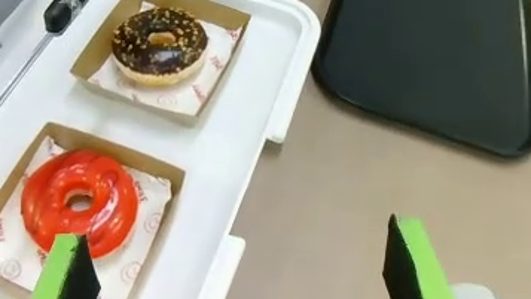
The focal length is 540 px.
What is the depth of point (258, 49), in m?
0.550
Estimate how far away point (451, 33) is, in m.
0.592
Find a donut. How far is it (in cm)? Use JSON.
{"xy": [159, 45], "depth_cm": 51.4}
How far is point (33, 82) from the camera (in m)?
0.515
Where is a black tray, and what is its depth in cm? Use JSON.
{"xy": [427, 46], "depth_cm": 57.4}
